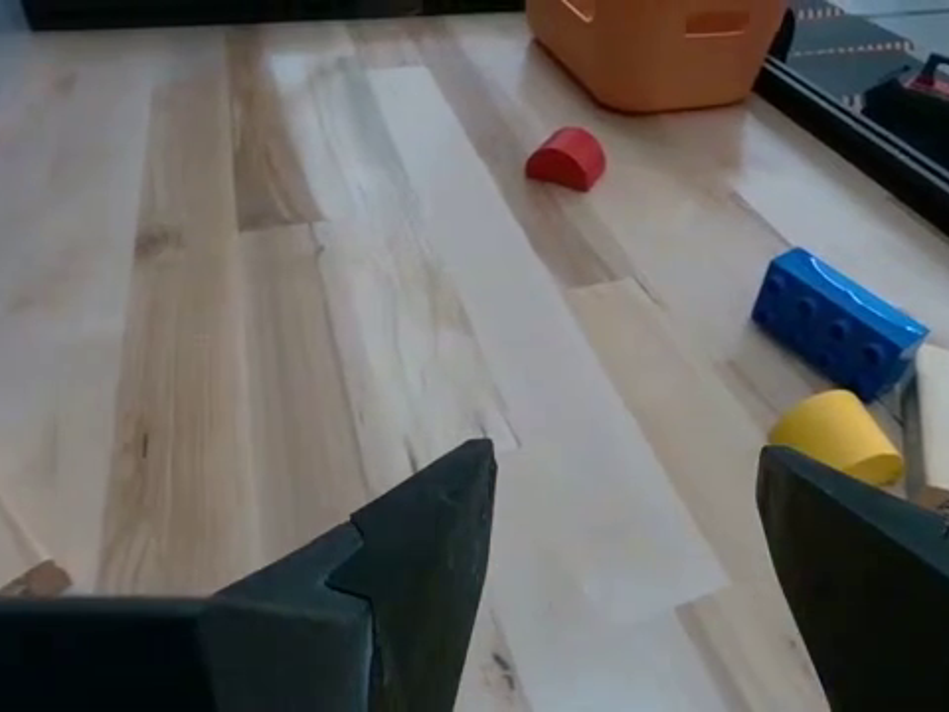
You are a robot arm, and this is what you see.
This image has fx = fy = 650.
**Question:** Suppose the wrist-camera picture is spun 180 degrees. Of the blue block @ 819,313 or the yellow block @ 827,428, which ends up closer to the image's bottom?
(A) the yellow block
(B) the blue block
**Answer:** B

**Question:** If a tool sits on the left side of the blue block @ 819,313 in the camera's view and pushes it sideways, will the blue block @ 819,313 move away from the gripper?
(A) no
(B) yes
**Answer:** B

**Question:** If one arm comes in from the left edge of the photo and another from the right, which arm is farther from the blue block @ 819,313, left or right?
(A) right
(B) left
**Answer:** B

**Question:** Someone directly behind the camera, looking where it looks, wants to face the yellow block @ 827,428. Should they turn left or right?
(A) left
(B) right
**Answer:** B

